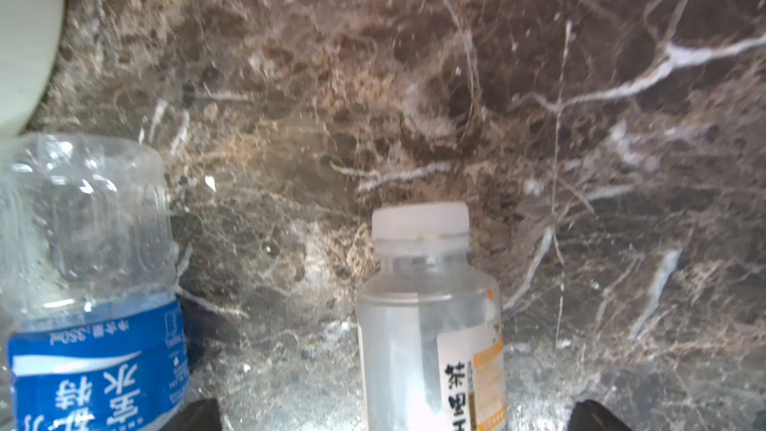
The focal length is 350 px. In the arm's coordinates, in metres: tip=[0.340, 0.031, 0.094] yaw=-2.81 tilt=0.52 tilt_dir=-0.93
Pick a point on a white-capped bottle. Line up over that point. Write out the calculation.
White-capped bottle: pixel (429, 309)
Going straight down, the gripper lands at: (408, 371)
Gap right in the image ≈ 0.007 m
Gap up in the image ≈ 0.021 m
Image right, in the arm's axes = (cos(yaw), sin(yaw)) = (cos(-2.81), sin(-2.81)) = (-0.946, -0.326)
Image up, in the arm's axes = (-sin(yaw), cos(yaw)) = (0.326, -0.946)
Move = gap right * image right + gap up * image up = 0.007 * (-0.946, -0.326) + 0.021 * (0.326, -0.946) = (0.000, -0.022) m
Goal = tip + move = (0.340, 0.031) + (0.000, -0.022) = (0.340, 0.009) m
Length of the move = sqrt(0.000^2 + (-0.022)^2) = 0.022 m
Lined up already (within 0.02 m)? 0.022 >= 0.02, so no
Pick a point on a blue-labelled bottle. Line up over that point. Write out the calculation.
Blue-labelled bottle: pixel (87, 248)
Going straight down, the gripper lands at: (408, 371)
Gap right in the image ≈ -0.137 m
Gap up in the image ≈ 0.039 m
Image right, in the arm's axes = (cos(yaw), sin(yaw)) = (cos(-2.81), sin(-2.81)) = (-0.946, -0.326)
Image up, in the arm's axes = (-sin(yaw), cos(yaw)) = (0.326, -0.946)
Move = gap right * image right + gap up * image up = -0.137 * (-0.946, -0.326) + 0.039 * (0.326, -0.946) = (0.142, 0.008) m
Goal = tip + move = (0.340, 0.031) + (0.142, 0.008) = (0.482, 0.039) m
Length of the move = sqrt(0.142^2 + 0.008^2) = 0.142 m
Lined up already (within 0.02 m)? 0.142 >= 0.02, so no
